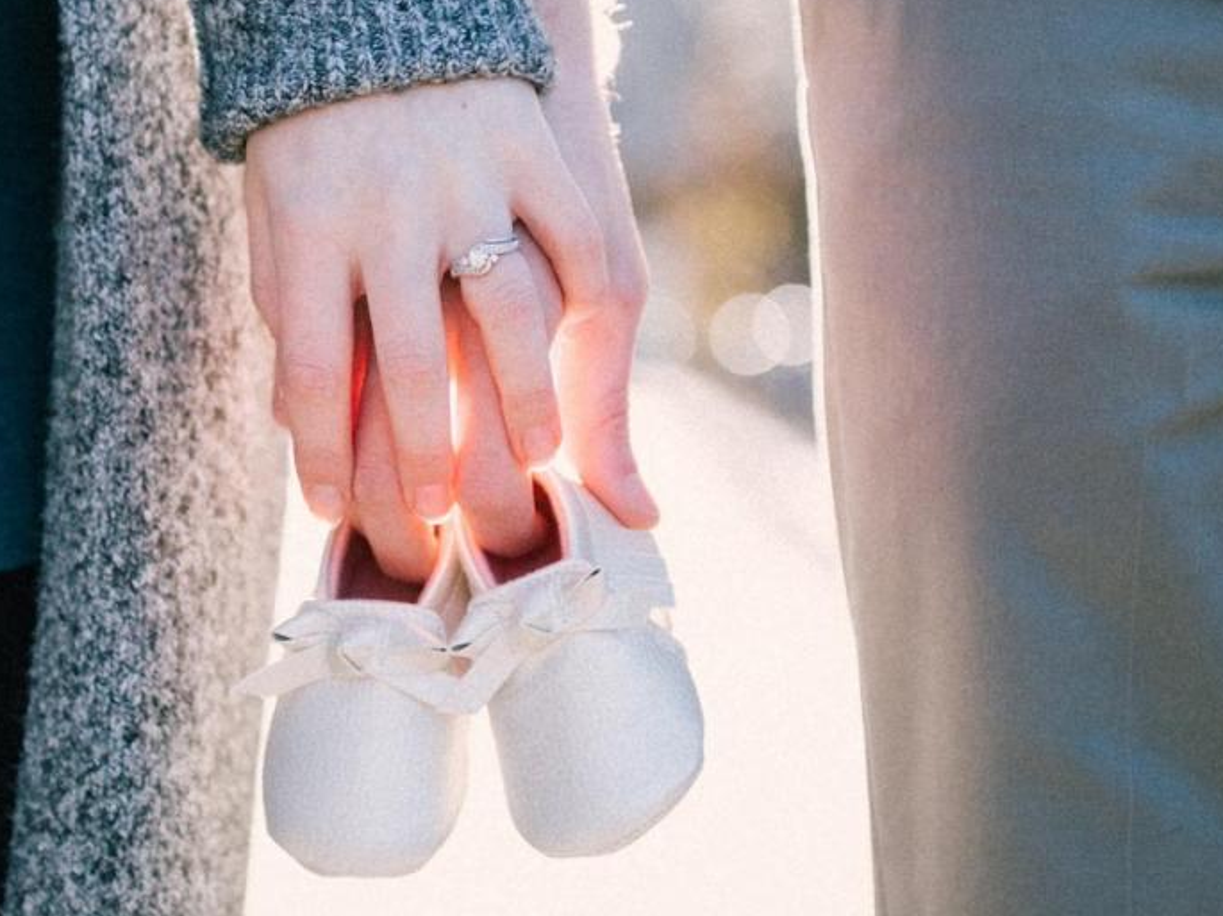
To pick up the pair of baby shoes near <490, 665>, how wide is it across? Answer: approx. 108 millimetres
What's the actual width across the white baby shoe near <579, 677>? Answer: approx. 57 millimetres
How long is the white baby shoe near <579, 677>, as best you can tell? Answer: approx. 98 millimetres
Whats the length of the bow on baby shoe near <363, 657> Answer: approx. 48 millimetres
